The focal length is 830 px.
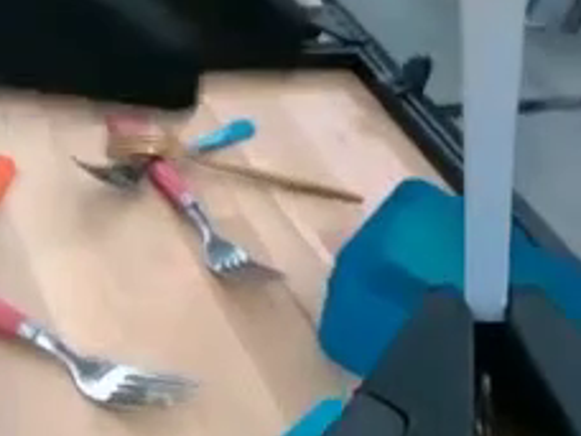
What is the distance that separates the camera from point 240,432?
1.459 ft

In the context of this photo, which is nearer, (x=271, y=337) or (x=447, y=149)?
(x=271, y=337)

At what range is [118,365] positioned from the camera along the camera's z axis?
17.62 inches

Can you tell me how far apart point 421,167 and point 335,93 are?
4.26 inches

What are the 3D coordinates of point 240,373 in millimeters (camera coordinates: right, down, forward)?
(-26, 87, 474)

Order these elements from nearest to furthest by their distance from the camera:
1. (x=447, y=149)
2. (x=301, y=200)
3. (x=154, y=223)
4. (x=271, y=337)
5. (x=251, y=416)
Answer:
(x=251, y=416), (x=271, y=337), (x=154, y=223), (x=301, y=200), (x=447, y=149)

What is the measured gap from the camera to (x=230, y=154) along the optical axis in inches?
24.43

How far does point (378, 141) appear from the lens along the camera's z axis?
693 millimetres

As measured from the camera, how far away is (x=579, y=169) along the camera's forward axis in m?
2.585

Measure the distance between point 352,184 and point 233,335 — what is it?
0.191 m

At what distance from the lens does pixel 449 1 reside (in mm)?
3364

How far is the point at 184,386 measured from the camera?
0.454 m

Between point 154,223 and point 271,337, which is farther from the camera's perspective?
point 154,223

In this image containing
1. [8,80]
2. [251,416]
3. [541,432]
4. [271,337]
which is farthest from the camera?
[271,337]

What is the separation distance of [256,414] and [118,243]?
0.464 feet

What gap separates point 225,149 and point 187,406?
23.2 centimetres

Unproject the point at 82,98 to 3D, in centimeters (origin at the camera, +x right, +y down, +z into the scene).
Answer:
(-2.8, -1.7, 12.0)

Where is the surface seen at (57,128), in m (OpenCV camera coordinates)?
(-0.156, -0.061, 0.588)

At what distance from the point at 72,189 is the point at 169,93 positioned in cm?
45.0

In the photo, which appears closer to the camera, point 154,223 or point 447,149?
point 154,223

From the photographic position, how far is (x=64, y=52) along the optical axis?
0.382 ft

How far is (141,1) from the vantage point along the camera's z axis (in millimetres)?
110

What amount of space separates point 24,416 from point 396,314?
7.58 inches
